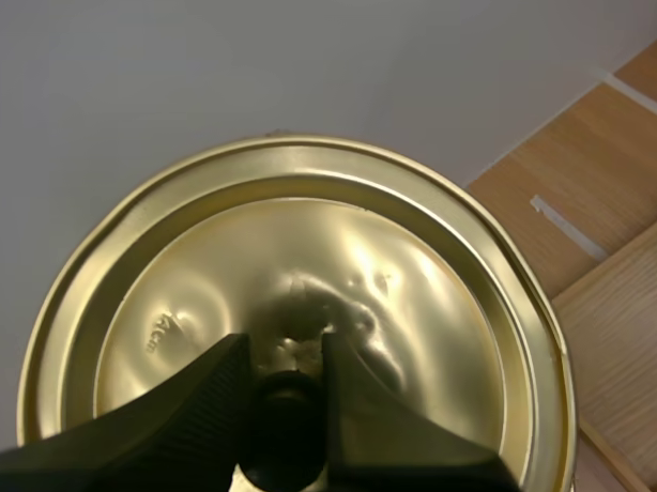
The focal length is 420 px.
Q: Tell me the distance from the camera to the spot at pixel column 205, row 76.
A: Approximately 27.7 cm.
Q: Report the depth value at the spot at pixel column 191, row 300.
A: Depth: 13.6 cm.
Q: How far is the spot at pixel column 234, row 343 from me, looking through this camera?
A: Maybe 11.5 cm.
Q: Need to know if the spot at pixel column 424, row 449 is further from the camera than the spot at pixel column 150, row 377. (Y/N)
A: N
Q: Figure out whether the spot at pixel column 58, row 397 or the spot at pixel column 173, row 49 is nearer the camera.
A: It's the spot at pixel column 58, row 397.
